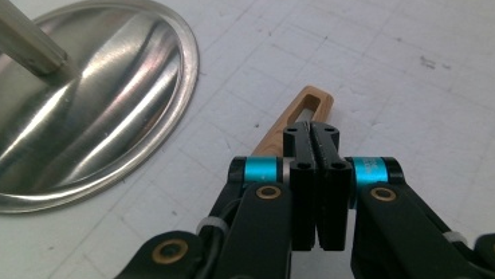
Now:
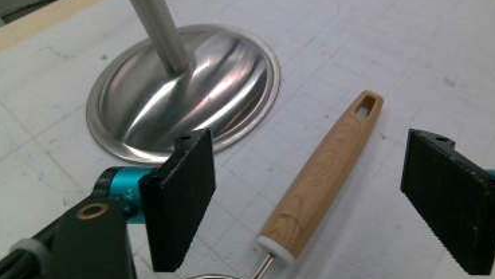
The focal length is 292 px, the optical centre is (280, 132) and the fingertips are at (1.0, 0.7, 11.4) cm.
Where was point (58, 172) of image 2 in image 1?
out of view
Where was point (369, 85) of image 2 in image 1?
[317, 74]
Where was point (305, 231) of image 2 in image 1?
out of view
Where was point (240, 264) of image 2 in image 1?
out of view
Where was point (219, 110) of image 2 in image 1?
[116, 127]
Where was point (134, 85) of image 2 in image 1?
[8, 98]
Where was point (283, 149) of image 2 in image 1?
[194, 180]
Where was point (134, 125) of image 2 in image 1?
[6, 157]
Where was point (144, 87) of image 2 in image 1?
[22, 101]
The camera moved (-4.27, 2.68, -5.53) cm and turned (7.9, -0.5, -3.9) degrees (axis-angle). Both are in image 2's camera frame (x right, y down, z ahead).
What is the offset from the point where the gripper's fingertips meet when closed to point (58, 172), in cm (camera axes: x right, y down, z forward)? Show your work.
In image 1: out of view, so can't triangulate
Estimated depth ≈ 18.6 cm
Right of the camera ≈ -14.3 cm
Down from the camera ≈ 2.5 cm
Offset = (right, down, depth) − fingertips = (-14.3, 2.5, 18.6) − (1.0, 0.7, 11.4) = (-15.3, 1.8, 7.2) cm
Would closing now pinch that exact spot? no
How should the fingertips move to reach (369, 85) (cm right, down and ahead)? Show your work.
In image 1: (317, 74)
Lens distortion: small
With the camera's turn undone = (317, 74) rotated by (-7.9, 0.5, 3.9) degrees = (321, 118)
Shift in x = 321 − 369 = -48 px
Pixels from centre = 321 − 280 = 41 px
Depth = (focal length × move right − pixels from centre × move ahead) / shift = (292 × (-4.27) − 41 × (-5.53)) / (-48) = (-1246.84 − (-226.73)) / (-48) = -1020.11 / (-48) = 21.3 cm
Right of the camera = (x − centre x) × depth / focal length = (369 − 280) × 21.3 / 292 = 6.5 cm
Down from the camera = (y − centre y) × depth / focal length = (85 − 132) × 21.3 / 292 = -3.4 cm
Offset = (right, down, depth) − fingertips = (6.5, -3.4, 21.3) − (1.0, 0.7, 11.4) = (5.5, -4.1, 9.9) cm
Would closing now pinch that exact spot? no
